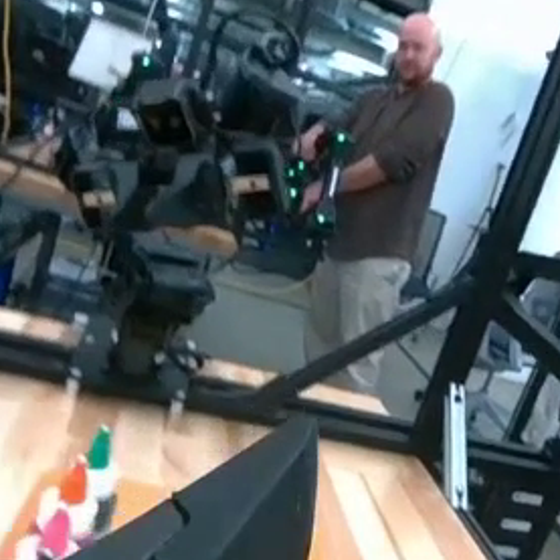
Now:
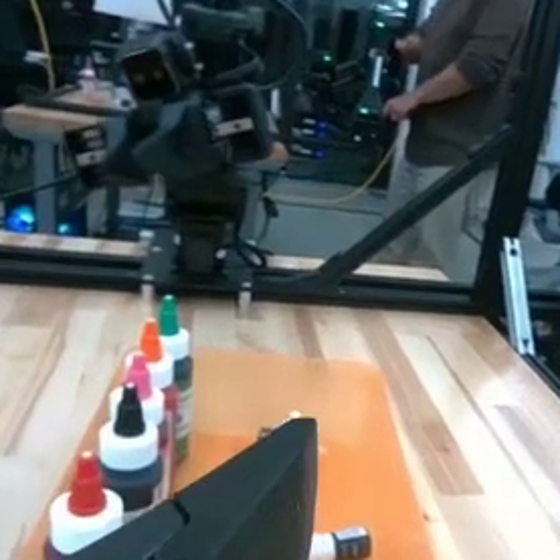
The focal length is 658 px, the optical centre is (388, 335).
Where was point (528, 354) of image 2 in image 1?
[461, 509]
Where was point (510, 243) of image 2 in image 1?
[455, 389]
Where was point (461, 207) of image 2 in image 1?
[413, 347]
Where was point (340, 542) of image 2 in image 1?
out of view
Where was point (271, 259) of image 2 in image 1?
[209, 365]
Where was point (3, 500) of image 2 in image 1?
out of view
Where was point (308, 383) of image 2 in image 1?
hidden
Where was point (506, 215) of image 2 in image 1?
[457, 357]
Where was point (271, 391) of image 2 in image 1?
hidden
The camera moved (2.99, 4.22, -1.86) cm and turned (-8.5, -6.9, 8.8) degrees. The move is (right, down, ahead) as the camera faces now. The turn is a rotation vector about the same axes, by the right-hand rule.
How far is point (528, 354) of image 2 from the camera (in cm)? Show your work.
Match in image 1: (461, 509)
Lens distortion: small
With the camera's turn undone = (461, 509) rotated by (8.5, 6.9, -8.8) degrees = (558, 392)
Parallax in y = 392 − 354 = 38 px
Pixels from centre = 392 − 335 = 57 px
Depth = (focal length × move down − pixels from centre × move ahead) / parallax = (658 × 4.22 − 57 × (-1.86)) / 38 = (2776.76 − (-106.02)) / 38 = 2882.78 / 38 = 75.9 cm
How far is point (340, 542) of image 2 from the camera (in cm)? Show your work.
Match in image 1: out of view, so can't triangulate
Depth ≈ 39.0 cm
